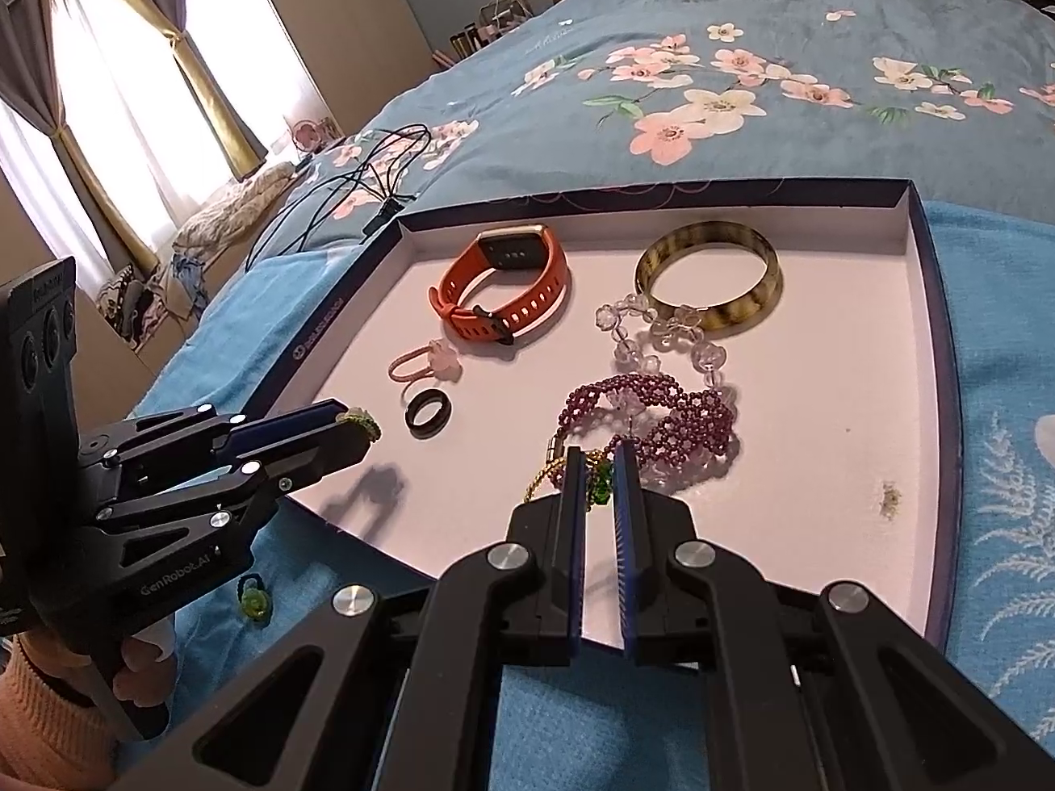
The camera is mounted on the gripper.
Would cropping away the left half of the photo leave the part of the tray seen at x=841, y=481 in it? Format: JSON
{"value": "yes"}
A person stands in front of the camera, facing it. Which of their hands, right or left, is nearer to the tray seen at x=841, y=481? Format: JSON
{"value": "left"}
